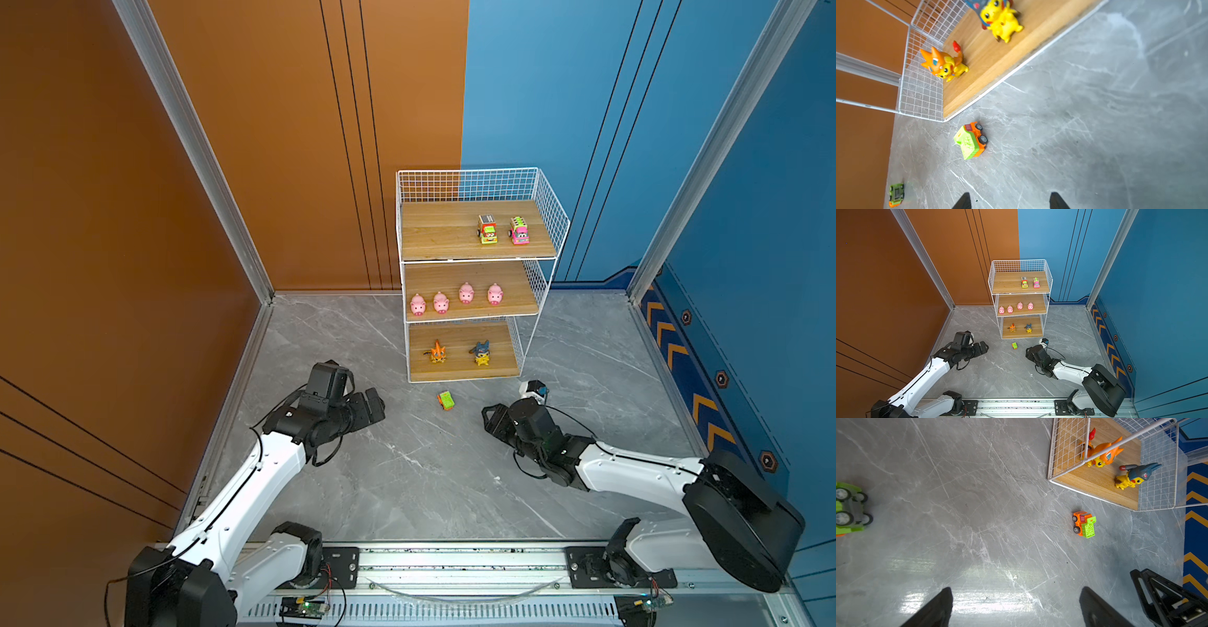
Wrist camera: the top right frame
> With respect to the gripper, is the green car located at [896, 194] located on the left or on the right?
Easy: left.
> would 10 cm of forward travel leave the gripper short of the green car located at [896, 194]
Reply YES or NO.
YES
